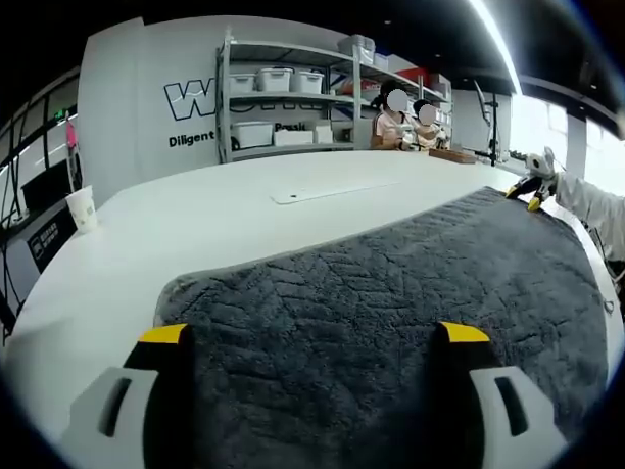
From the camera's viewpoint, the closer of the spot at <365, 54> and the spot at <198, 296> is the spot at <198, 296>.
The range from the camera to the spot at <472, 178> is 23 inches.
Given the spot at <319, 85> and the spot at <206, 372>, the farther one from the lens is the spot at <319, 85>.
